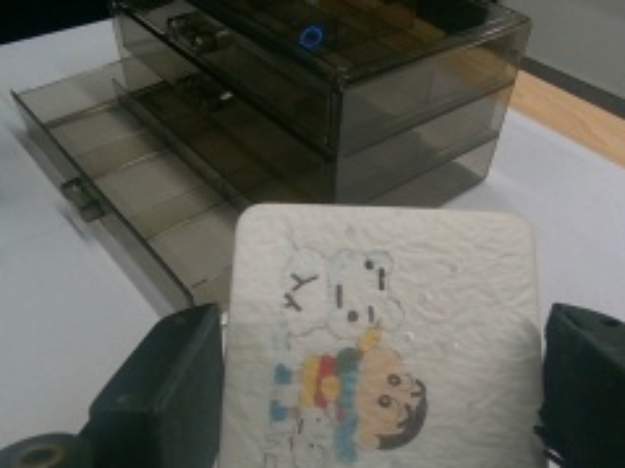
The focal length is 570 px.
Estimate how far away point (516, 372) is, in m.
0.096
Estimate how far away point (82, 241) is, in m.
0.315
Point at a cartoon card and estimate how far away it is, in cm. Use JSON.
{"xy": [383, 393], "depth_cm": 9.5}
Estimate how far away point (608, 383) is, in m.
0.079
